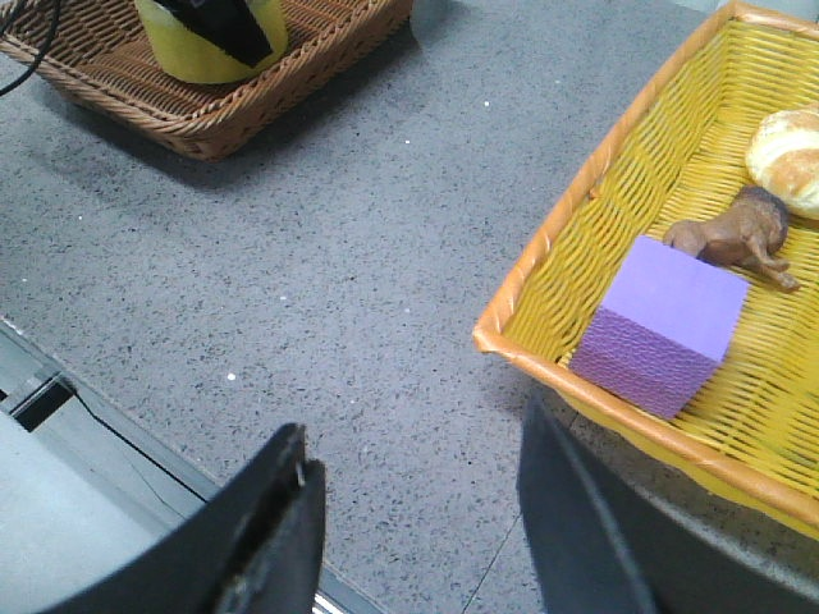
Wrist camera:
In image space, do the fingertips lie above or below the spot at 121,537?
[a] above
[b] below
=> [a] above
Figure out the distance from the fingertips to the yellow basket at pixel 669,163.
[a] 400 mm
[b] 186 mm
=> [a] 400 mm
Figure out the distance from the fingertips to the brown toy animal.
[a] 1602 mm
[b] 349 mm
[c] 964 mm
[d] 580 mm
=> [b] 349 mm
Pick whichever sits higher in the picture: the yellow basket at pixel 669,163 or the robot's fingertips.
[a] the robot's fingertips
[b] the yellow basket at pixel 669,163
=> [b] the yellow basket at pixel 669,163
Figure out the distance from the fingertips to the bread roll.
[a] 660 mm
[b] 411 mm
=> [b] 411 mm
